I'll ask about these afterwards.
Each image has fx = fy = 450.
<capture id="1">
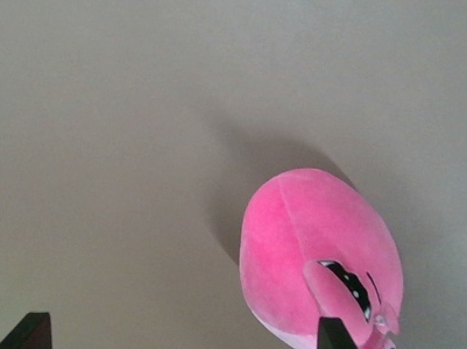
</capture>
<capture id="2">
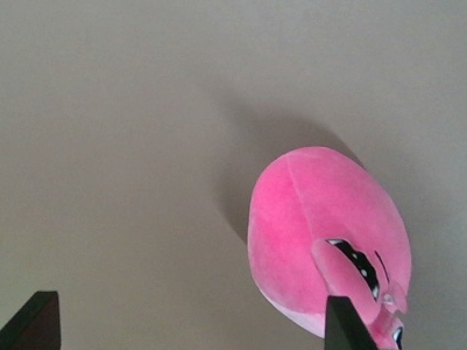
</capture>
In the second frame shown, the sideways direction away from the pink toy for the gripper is left.
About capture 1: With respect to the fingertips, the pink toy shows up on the right side of the frame.
